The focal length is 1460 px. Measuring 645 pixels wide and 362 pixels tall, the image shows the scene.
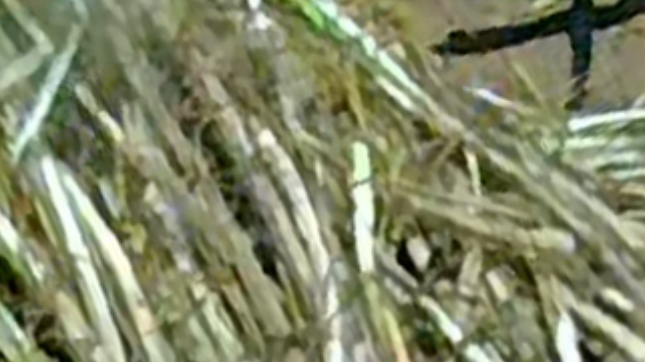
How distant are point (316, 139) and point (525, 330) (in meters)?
0.100

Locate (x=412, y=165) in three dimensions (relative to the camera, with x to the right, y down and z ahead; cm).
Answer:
(3.3, -0.6, 53.8)

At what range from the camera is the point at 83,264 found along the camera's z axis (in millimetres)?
496

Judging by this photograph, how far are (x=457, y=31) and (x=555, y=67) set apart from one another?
3.39 inches

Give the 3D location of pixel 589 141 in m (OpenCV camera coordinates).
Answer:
(0.191, -0.028, 1.036)

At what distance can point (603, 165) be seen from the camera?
993 millimetres

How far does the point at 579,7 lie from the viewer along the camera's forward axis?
1186mm

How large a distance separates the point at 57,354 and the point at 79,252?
0.037 m

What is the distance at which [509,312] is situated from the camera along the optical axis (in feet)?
1.606

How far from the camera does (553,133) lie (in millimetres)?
1046

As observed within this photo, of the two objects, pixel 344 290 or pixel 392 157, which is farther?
pixel 392 157

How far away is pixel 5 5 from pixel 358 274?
0.605 ft

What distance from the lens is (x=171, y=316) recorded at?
488 millimetres

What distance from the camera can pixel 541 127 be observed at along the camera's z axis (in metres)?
1.046

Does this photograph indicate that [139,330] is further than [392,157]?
No

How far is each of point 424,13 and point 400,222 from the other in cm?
66.7

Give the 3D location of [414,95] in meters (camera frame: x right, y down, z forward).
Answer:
(0.038, -0.035, 0.602)

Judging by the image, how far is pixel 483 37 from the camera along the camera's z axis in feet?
3.798

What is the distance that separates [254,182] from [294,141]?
0.082ft

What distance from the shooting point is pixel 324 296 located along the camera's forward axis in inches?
18.44
